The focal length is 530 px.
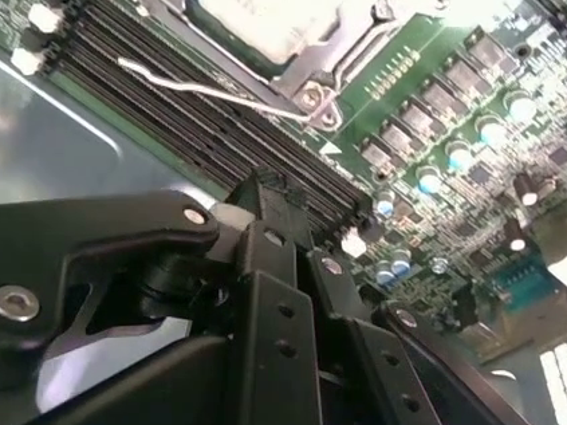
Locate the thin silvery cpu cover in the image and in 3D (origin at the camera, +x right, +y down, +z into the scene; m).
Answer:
(370, 14), at (0.028, -0.065, 0.180)

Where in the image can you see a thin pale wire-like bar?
[196,87]

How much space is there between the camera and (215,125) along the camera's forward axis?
216mm

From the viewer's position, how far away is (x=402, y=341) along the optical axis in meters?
0.112

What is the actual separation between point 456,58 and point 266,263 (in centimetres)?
12.0

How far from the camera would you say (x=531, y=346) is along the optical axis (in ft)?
0.720

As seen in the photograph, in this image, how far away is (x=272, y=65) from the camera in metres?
0.195

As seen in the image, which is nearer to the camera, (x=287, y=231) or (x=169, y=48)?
(x=287, y=231)

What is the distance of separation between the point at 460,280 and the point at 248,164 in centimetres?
10.9

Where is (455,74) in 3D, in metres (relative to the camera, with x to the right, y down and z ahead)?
(0.057, -0.046, 0.186)

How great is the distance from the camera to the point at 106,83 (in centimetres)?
21.2

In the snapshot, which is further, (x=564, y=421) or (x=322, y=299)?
(x=564, y=421)

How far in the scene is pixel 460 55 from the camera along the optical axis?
0.189 meters

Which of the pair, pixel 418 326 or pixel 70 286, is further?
pixel 418 326

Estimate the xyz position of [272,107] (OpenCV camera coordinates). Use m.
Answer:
(-0.004, -0.041, 0.209)

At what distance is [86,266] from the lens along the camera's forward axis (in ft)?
0.277

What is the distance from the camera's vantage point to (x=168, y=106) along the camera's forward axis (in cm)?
21.5

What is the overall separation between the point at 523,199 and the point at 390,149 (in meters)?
0.051

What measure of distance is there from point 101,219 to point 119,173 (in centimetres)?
12.9
